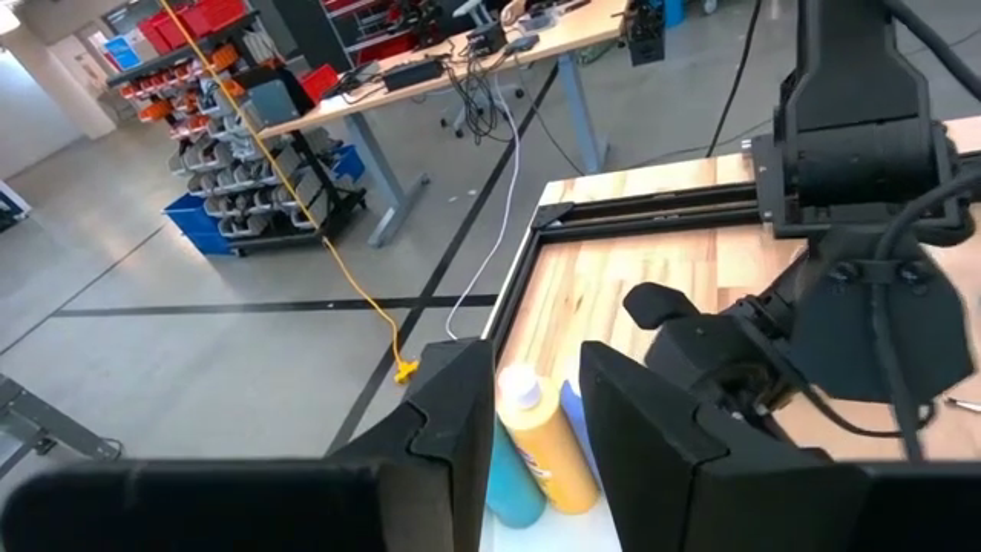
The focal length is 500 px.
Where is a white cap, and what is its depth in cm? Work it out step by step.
Position in the image: (518, 384)
Opposite edges: (519, 365), (519, 407)
Apparent span = 407 − 365 = 42 px
Actual span ≈ 2.9 cm
Distance = focal length × actual span ÷ apparent span = 500 × 2.9 ÷ 42 = 34.5 cm
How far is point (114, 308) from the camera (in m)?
3.31
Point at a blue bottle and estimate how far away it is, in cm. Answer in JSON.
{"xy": [515, 499], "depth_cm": 41.2}
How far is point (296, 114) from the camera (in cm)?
234.9
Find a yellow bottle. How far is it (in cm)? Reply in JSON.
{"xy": [529, 411], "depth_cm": 35.9}
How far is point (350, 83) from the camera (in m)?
2.38
